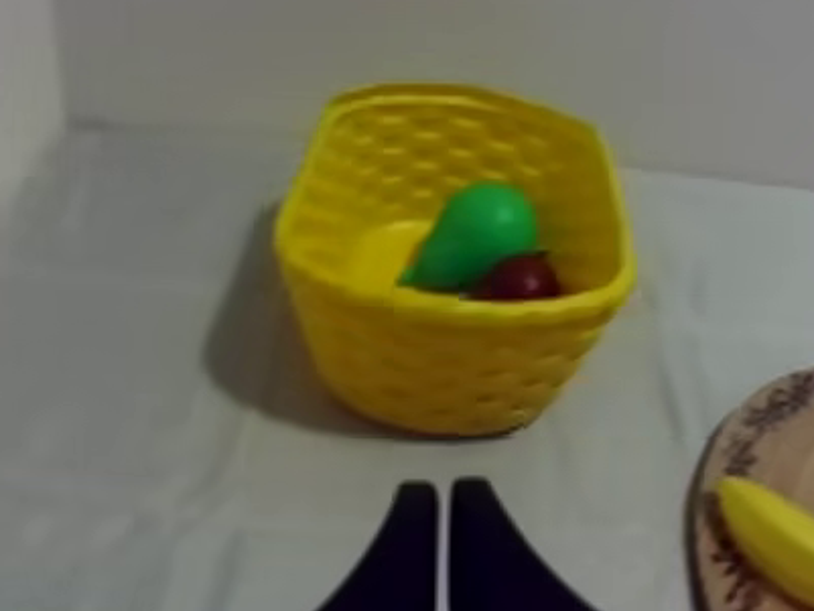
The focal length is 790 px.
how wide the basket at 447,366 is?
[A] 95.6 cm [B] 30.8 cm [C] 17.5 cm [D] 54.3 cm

C

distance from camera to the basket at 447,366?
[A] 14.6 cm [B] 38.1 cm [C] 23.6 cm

B

